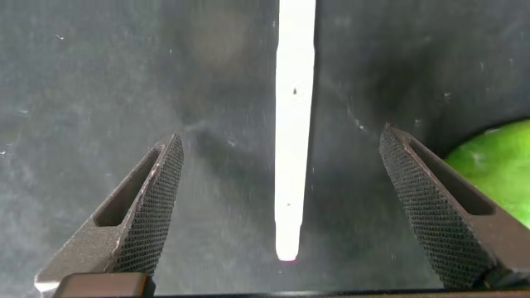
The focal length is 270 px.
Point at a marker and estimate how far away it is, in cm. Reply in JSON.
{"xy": [293, 124], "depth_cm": 13.0}
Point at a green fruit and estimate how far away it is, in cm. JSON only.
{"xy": [497, 165], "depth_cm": 10.3}
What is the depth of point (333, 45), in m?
0.117
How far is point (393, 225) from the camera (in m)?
0.162
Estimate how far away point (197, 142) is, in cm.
14.2
